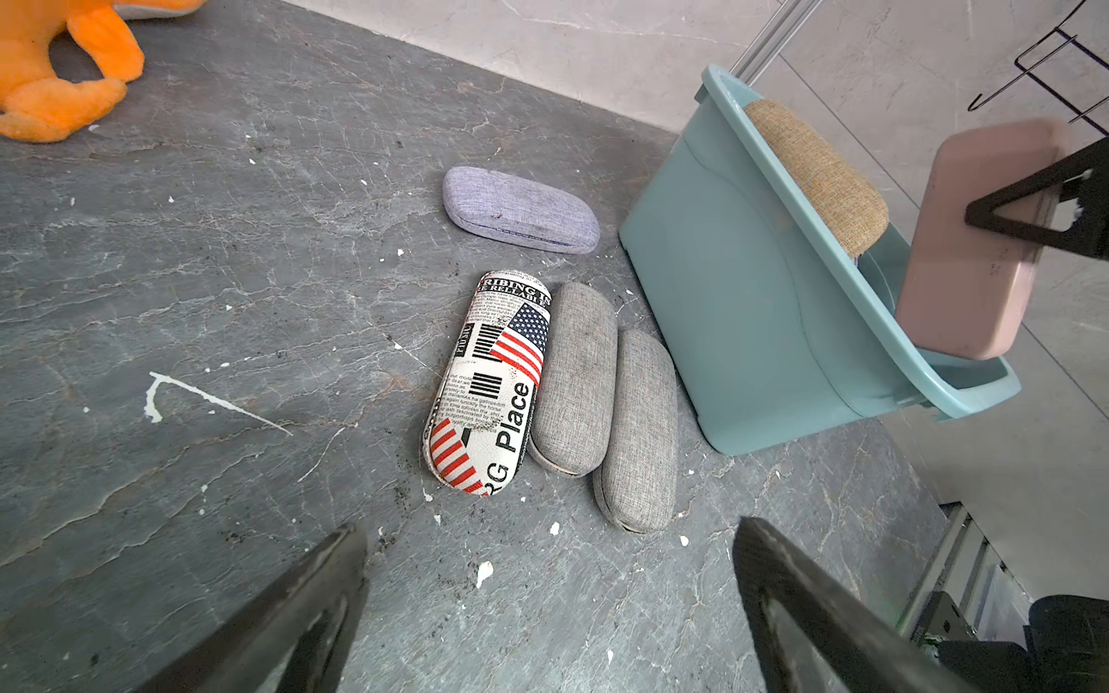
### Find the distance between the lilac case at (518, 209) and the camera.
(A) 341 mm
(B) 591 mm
(A)

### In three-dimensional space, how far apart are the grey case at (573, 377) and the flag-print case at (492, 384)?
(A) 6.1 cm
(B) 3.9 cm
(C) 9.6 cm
(A)

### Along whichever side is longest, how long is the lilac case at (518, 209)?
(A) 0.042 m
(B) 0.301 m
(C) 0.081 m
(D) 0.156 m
(D)

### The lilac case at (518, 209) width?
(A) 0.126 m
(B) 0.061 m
(B)

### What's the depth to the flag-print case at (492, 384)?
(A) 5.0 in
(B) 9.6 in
(B)

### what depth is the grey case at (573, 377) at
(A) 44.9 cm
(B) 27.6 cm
(B)

